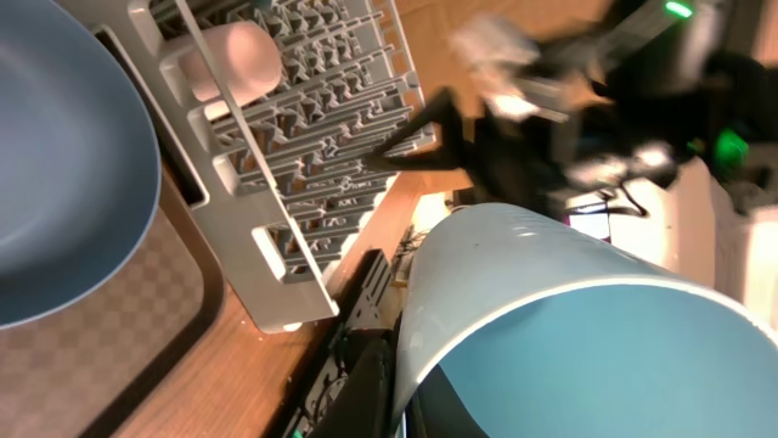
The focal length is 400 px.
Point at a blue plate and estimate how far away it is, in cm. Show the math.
Location: (79, 153)
Endpoints: (80, 26), (80, 297)
Size in pixels = 297 - 26 = 271 px
Physical size ≈ 17.3 cm
Depth = focal length * physical size / size in pixels = 400 * 17.3 / 271 = 25.5 cm
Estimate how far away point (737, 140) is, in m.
0.222
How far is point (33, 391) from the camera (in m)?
0.242
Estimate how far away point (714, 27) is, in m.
0.199
